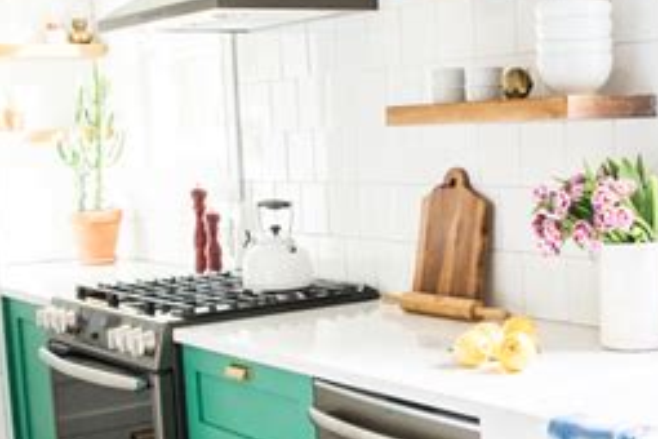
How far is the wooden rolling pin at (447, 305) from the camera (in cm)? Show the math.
Opposite edges: (386, 299), (508, 317)
Physical size ≈ 31.1 cm
Apparent size = sqrt((508 - 386)^2 + (317 - 299)^2) = 123 px
Focal length ≈ 1300 px
Depth = focal length * physical size / apparent size = 1300 * 31.1 / 123 = 328.7 cm
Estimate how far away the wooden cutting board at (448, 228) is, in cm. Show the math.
Opposite edges: (465, 170), (450, 298)
Physical size ≈ 33.5 cm
Apparent size = sqrt((465 - 450)^2 + (298 - 170)^2) = 129 px
Depth = focal length * physical size / apparent size = 1300 * 33.5 / 129 = 337.6 cm
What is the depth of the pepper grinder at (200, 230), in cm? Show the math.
Opposite edges: (198, 186), (199, 274)
Physical size ≈ 29.7 cm
Apparent size = sqrt((199 - 198)^2 + (274 - 186)^2) = 88 px
Depth = focal length * physical size / apparent size = 1300 * 29.7 / 88 = 438.8 cm
